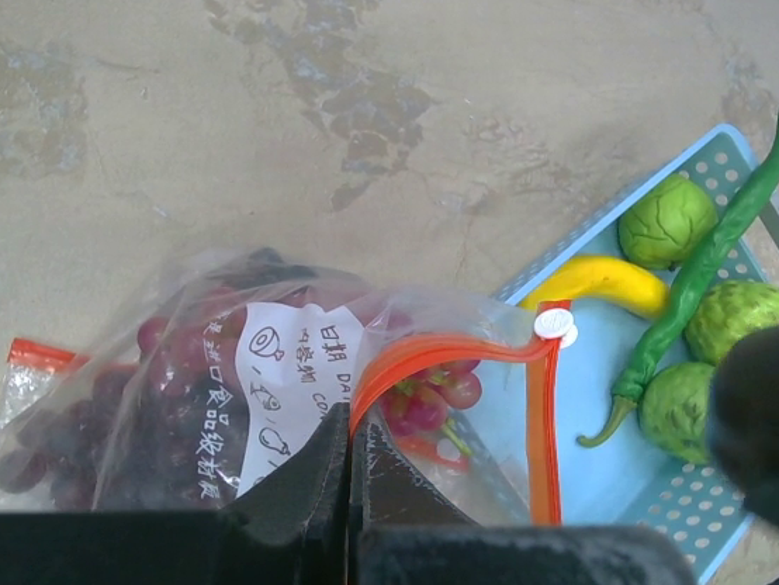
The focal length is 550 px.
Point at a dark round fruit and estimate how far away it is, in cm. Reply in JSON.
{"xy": [20, 468], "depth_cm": 27.6}
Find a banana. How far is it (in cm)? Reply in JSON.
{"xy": [598, 276], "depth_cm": 37.9}
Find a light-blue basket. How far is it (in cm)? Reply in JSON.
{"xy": [626, 483], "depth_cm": 40.7}
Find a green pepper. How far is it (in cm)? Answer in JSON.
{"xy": [695, 276], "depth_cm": 37.6}
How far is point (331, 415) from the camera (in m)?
0.128
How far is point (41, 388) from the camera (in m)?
0.289
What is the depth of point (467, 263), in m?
0.389
